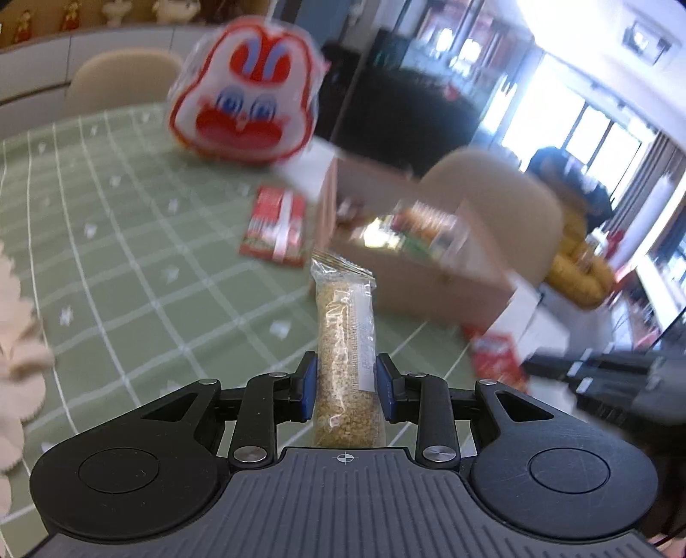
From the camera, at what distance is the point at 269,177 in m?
0.42

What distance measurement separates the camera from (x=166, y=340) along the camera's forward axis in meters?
0.20

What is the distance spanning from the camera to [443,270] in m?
0.27

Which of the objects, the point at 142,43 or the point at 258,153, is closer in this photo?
the point at 258,153

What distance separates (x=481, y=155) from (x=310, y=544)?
86.0cm

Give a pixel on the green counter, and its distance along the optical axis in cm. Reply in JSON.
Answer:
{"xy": [128, 266], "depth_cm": 23.4}

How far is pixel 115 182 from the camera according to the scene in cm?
30.9

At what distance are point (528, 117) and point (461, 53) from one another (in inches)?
59.66

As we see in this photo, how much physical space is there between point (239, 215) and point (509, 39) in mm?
4277

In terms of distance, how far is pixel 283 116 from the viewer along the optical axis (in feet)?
1.30

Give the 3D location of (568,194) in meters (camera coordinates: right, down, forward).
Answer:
(1.565, -0.620, 1.762)

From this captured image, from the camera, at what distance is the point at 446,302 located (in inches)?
11.66

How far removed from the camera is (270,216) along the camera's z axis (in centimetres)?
33.9

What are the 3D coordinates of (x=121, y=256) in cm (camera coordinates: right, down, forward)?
(-20.1, -2.5, 23.9)

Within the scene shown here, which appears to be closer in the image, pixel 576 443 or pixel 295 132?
pixel 576 443

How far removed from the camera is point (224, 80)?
1.087ft

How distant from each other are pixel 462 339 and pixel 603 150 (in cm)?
483.2

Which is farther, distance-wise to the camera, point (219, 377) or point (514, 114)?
point (514, 114)
